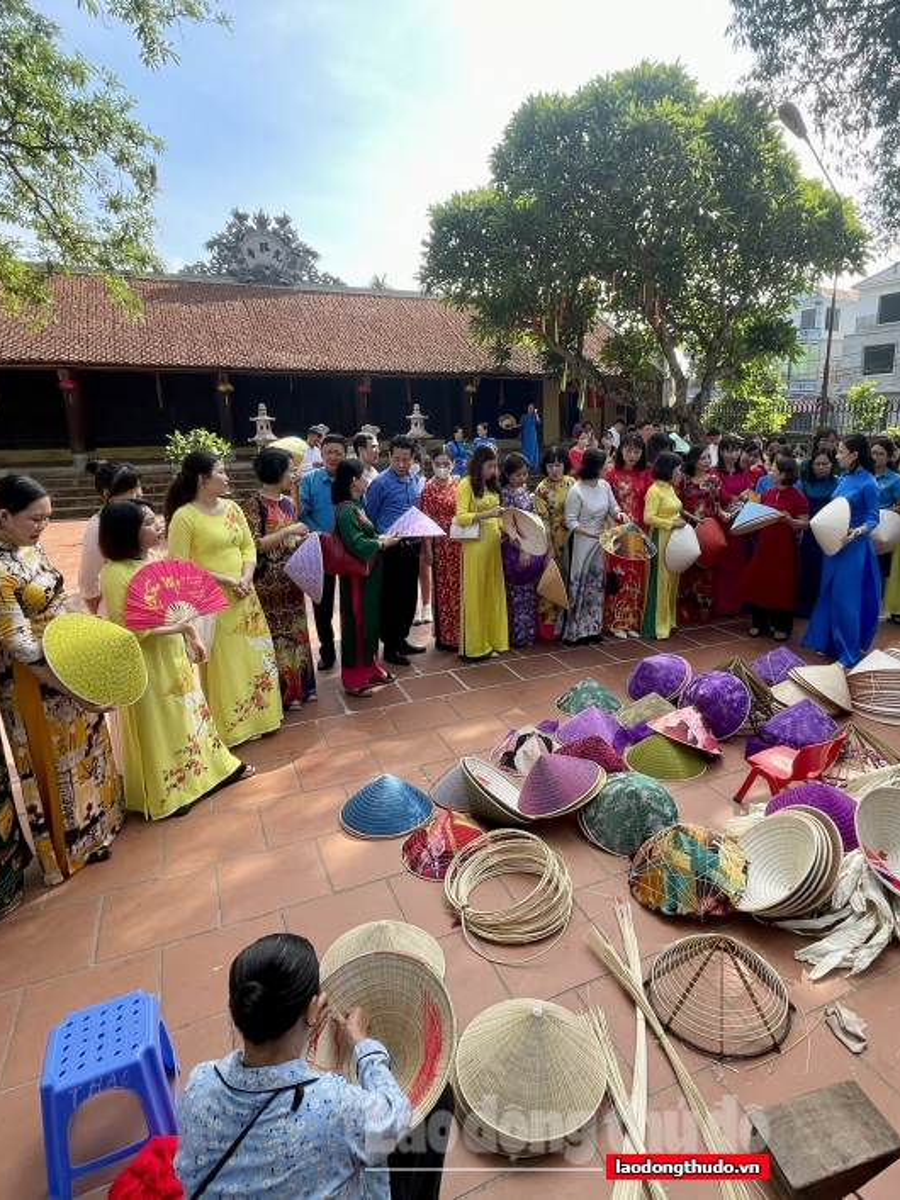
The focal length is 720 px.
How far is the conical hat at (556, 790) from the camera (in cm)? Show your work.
Endpoints: (520, 786), (602, 786)
Actual span ≈ 35.1 cm
Apparent span = 602 - 520 = 82 px
Distance = focal length · actual span / apparent span = 720 · 35.1 / 82 = 308.2 cm
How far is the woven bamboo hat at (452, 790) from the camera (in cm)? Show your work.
Endpoints: (458, 762), (458, 812)
Actual span ≈ 23.4 cm
Apparent span = 812 - 762 = 50 px
Distance = focal length · actual span / apparent span = 720 · 23.4 / 50 = 337.0 cm
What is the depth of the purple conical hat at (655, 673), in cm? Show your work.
Endpoints: (628, 676), (692, 676)
Actual span ≈ 37.6 cm
Apparent span = 692 - 628 = 64 px
Distance = focal length · actual span / apparent span = 720 · 37.6 / 64 = 423.0 cm
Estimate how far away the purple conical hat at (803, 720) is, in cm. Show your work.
Endpoints: (767, 744), (826, 714)
Actual span ≈ 33.6 cm
Apparent span = √((826 - 767)² + (744 - 714)²) = 66 px
Distance = focal length · actual span / apparent span = 720 · 33.6 / 66 = 366.5 cm
